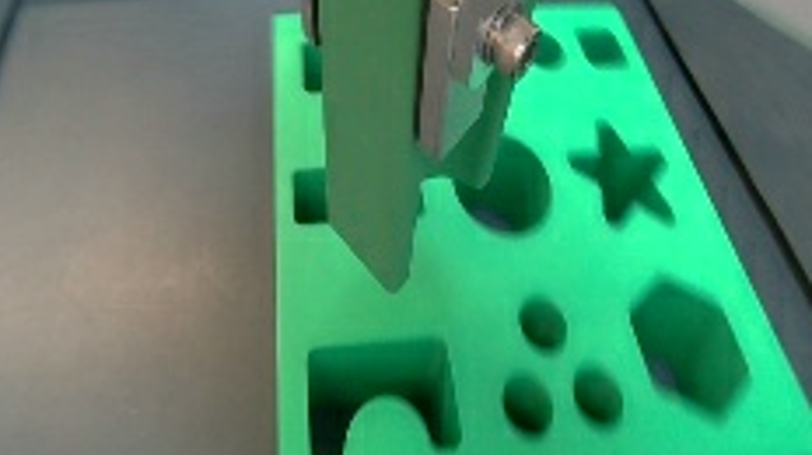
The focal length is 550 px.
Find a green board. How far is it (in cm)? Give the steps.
Position in the image: (575, 341)
Edge pixels: (279, 293), (744, 274)
Span in pixels = √((744 − 279)² + (293 − 274)²) = 465 px
Physical span ≈ 22.6 cm
Depth = focal length × physical span ÷ span in pixels = 550 × 22.6 ÷ 465 = 26.7 cm
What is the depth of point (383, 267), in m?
0.179
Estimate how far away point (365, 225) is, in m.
0.174
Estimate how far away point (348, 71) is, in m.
0.142
